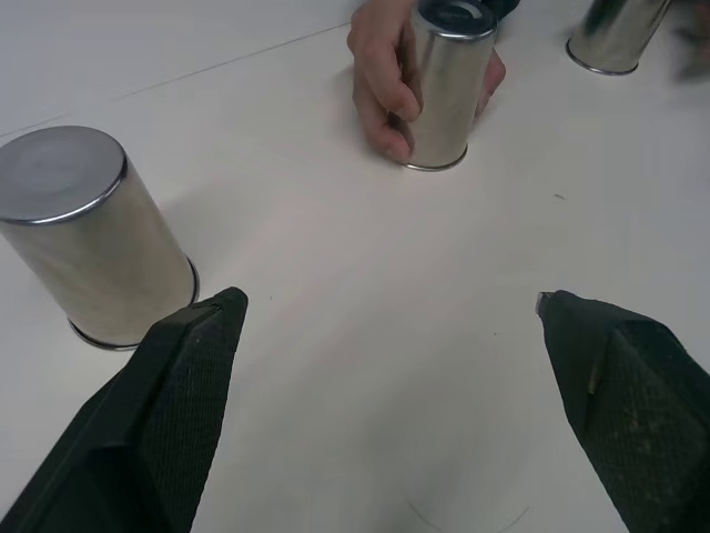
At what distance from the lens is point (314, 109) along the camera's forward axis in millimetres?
304

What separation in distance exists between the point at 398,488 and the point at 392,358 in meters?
0.055

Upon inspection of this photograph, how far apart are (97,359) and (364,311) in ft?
0.415

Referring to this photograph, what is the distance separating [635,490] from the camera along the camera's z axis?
0.067m

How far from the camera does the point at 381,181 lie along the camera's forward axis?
27.1 centimetres

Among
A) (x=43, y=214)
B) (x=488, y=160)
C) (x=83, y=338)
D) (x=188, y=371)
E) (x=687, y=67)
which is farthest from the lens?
(x=687, y=67)

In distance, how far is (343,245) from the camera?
0.243 metres

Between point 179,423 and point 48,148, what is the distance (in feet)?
0.492

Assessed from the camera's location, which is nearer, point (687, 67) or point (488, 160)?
point (488, 160)

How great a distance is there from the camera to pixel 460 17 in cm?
22.7

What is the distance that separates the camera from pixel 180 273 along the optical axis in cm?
20.9

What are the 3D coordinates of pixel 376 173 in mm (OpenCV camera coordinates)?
(13, -59, 275)

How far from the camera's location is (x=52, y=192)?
0.499ft

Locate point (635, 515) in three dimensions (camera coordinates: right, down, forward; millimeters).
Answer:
(44, 39, 67)

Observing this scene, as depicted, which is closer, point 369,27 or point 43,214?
point 43,214

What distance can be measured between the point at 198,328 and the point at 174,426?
1.7cm

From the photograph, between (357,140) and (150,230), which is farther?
(357,140)

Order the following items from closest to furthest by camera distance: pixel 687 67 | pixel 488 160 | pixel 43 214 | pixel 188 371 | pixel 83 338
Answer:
pixel 188 371
pixel 43 214
pixel 83 338
pixel 488 160
pixel 687 67

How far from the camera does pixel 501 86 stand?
0.332m

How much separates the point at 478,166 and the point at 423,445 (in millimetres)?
182

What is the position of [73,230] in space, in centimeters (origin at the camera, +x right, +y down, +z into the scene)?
(-9.9, -1.3, 15.2)

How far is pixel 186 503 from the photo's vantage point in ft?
0.223

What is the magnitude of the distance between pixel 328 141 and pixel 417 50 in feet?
0.271
